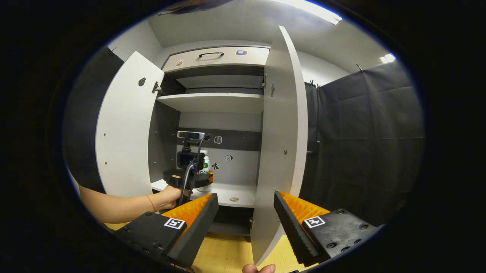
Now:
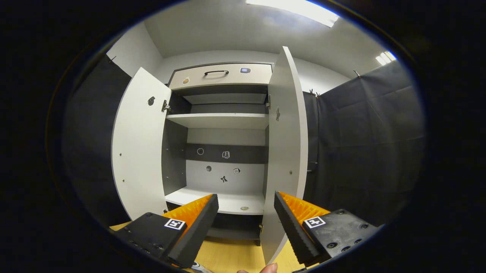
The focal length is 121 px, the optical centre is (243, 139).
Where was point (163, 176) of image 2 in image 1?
[149, 160]
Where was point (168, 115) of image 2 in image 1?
[158, 96]
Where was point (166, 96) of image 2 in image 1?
[158, 78]
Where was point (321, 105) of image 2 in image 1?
[321, 96]
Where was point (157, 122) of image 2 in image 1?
[146, 103]
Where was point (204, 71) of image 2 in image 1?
[198, 53]
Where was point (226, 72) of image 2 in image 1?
[221, 53]
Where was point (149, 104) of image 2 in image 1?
[139, 84]
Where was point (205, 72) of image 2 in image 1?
[200, 55]
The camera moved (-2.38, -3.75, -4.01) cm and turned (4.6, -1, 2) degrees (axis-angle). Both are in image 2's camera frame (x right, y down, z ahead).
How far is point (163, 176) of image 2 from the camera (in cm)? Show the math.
Same point in image 1: (149, 160)
Lens distortion: too large to triangulate
Estimated depth ≈ 42.2 cm
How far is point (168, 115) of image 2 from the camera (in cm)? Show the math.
Same point in image 1: (158, 96)
Lens distortion: too large to triangulate
Estimated depth ≈ 45.0 cm
